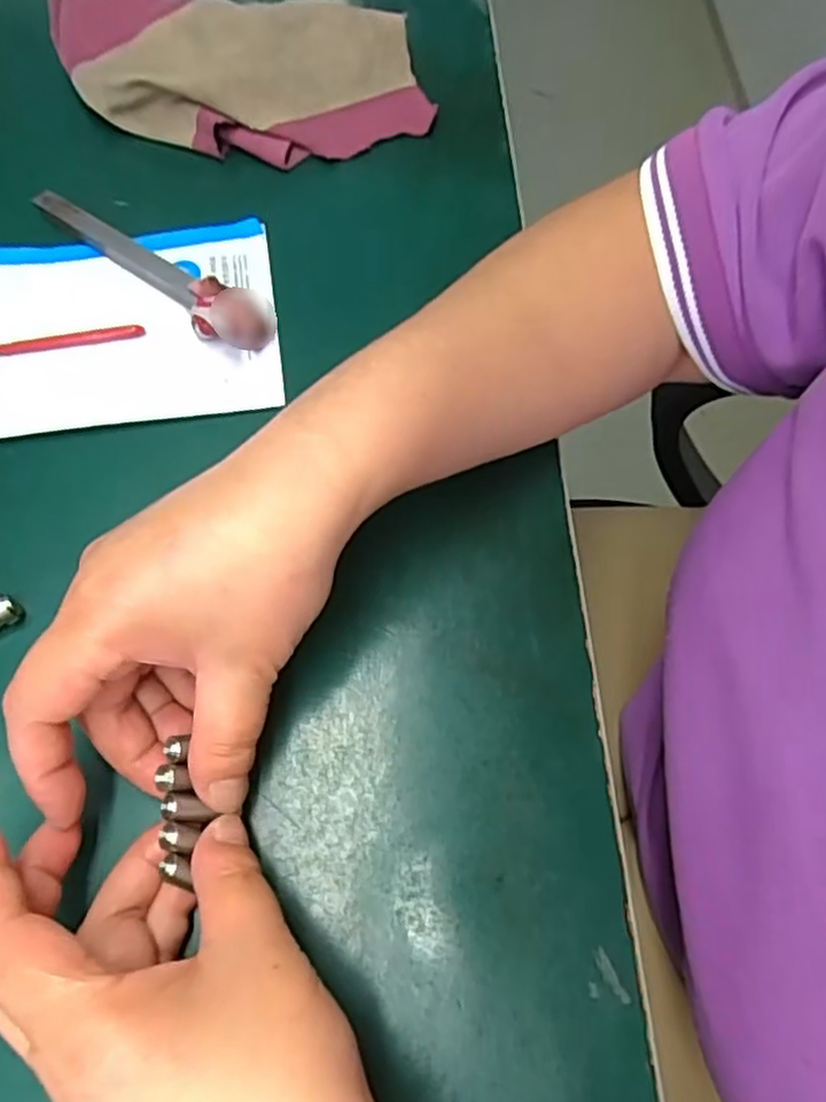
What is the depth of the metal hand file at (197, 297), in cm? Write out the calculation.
Edge pixels: (34, 204), (276, 324)
Physical size ≈ 12.1 cm
Size in pixels = √((276 − 34)² + (324 − 204)²) = 270 px
Focal length ≈ 740 px
Depth = focal length × physical size ÷ size in pixels = 740 × 12.1 ÷ 270 = 33.2 cm
